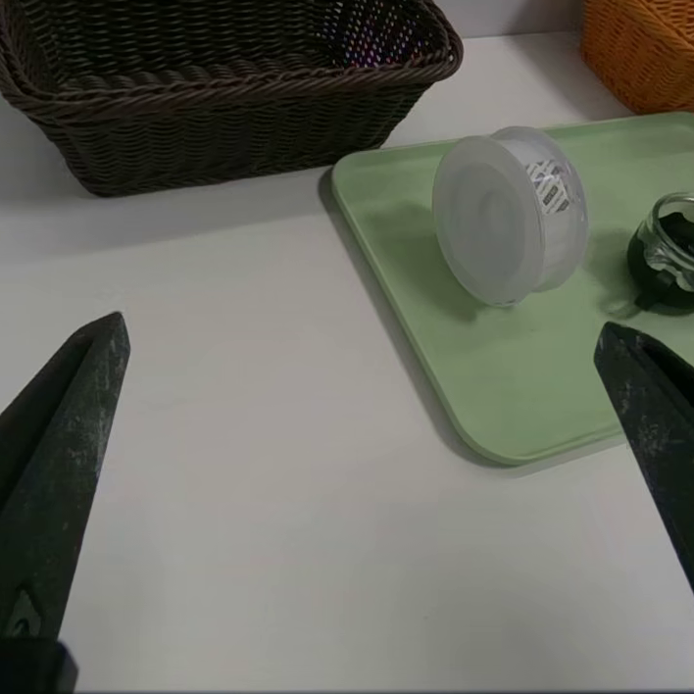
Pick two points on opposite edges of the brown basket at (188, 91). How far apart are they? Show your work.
True size ~ 25.9 cm
Opposite edges: (6, 98), (417, 98)
Size in pixels = 417 - 6 = 411 px
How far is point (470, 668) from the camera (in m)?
0.295
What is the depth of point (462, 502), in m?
0.342
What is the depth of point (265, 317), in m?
0.400
